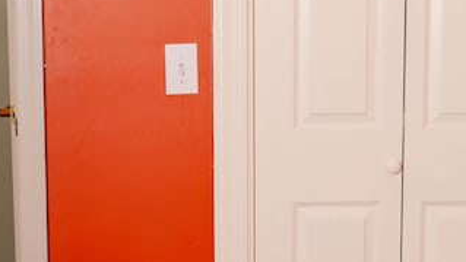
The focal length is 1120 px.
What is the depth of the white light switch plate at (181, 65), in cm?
262.7
